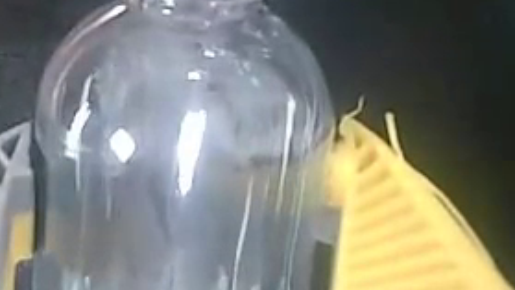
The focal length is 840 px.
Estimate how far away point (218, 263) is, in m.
0.114
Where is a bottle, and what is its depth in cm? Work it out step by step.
Pixel: (183, 120)
Opposite edges: (36, 182), (322, 188)
Apparent size = √((322 - 36)² + (188 - 182)²) = 286 px
Real size ≈ 4.1 cm
Depth = focal length · real size / apparent size = 840 · 4.1 / 286 = 12.0 cm
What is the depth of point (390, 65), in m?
0.172
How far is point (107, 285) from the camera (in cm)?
11.7
